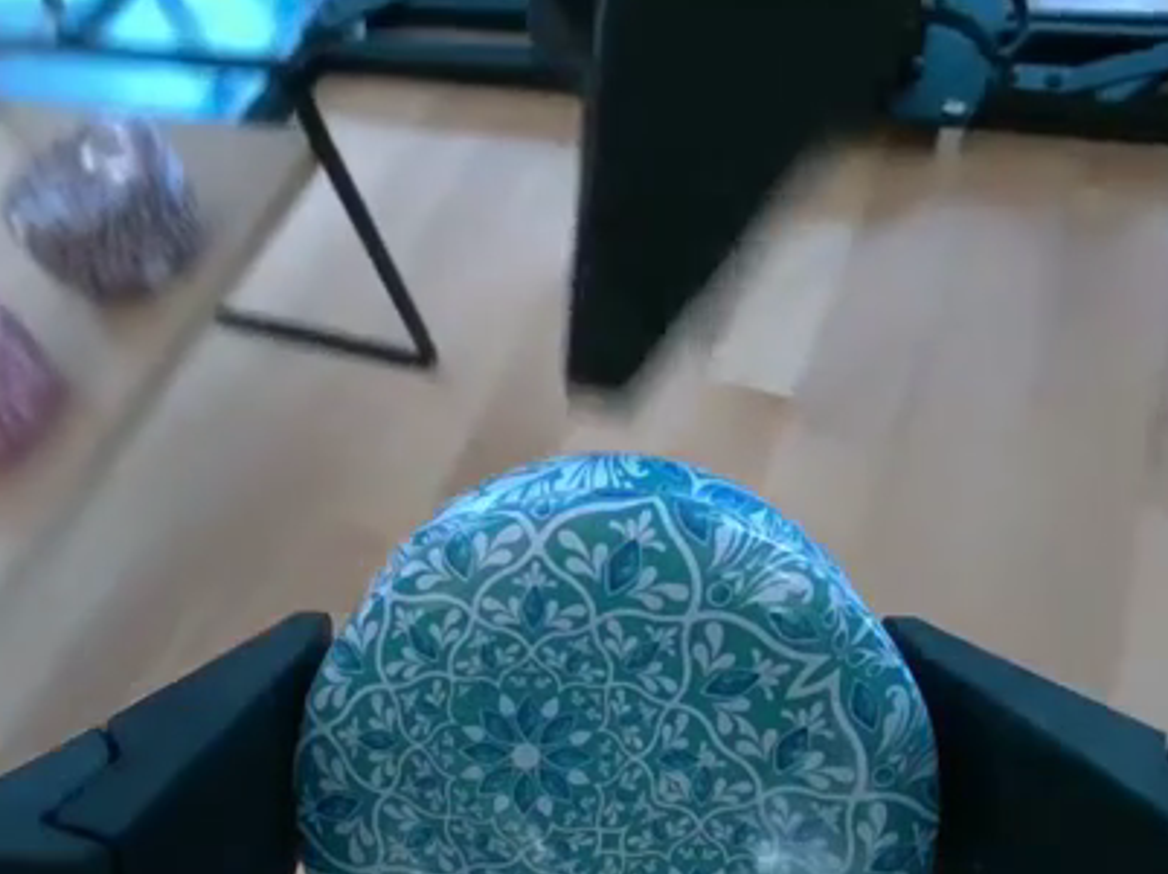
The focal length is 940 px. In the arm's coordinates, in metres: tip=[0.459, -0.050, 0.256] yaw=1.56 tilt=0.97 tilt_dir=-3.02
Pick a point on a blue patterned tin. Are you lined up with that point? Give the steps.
Blue patterned tin: at (617, 730)
Spot straight below the gripper: (598, 657)
Gap right in the picture ≈ 0.003 m
Gap up in the picture ≈ -0.017 m
Picture right, in the arm's axes = (cos(yaw), sin(yaw)) = (cos(1.56), sin(1.56)) = (0.011, 1.000)
Picture up, in the arm's axes = (-sin(yaw), cos(yaw)) = (-1.000, 0.011)
Move = gap right * picture right + gap up * picture up = 0.003 * (0.011, 1.000) + (-0.017) * (-1.000, 0.011) = (0.017, 0.003) m
New position = tip + move = (0.459, -0.050) + (0.017, 0.003) = (0.476, -0.047) m
Distance to move = sqrt(0.017^2 + 0.003^2) = 0.017 m
Lined up (within 0.02 m)? 0.017 < 0.02, so yes
